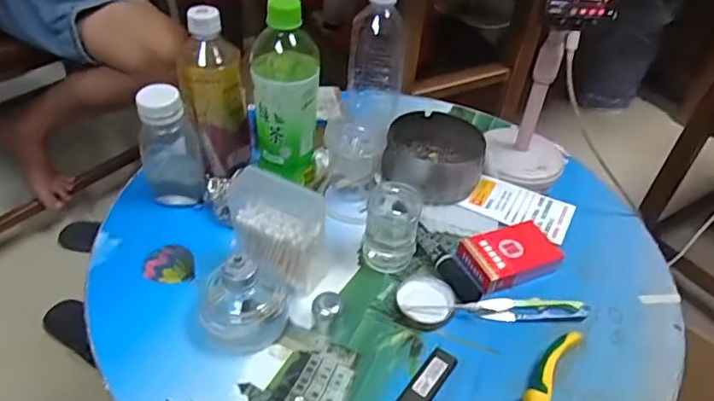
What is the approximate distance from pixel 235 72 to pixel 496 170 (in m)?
0.324

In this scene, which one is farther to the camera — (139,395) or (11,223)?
(11,223)

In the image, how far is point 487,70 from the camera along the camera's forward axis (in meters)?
1.037

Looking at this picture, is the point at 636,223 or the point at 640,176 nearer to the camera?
the point at 636,223

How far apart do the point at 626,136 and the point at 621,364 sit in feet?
5.215

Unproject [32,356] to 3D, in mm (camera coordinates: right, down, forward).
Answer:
(-704, 338, 1103)

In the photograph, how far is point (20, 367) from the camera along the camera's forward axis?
1.080 metres

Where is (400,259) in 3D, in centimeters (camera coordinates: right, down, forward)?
(4.3, 5.9, 50.5)

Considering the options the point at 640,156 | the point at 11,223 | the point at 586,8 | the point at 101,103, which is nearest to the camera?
the point at 586,8

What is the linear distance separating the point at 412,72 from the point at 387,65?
0.316m

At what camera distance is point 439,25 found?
1.079 m

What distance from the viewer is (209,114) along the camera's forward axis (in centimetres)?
53.0

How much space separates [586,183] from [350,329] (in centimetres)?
36.5

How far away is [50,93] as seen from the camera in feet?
3.199

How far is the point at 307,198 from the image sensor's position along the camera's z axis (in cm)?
43.8

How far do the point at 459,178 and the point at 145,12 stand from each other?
657 mm

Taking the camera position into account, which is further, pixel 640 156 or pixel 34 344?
pixel 640 156

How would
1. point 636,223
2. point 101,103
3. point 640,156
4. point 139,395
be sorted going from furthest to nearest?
1. point 640,156
2. point 101,103
3. point 636,223
4. point 139,395

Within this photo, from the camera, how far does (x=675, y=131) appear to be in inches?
69.15

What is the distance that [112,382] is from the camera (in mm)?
398

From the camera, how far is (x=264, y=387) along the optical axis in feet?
1.324

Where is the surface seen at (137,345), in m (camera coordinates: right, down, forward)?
(-0.184, 0.121, 0.425)

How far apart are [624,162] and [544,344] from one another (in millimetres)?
1679
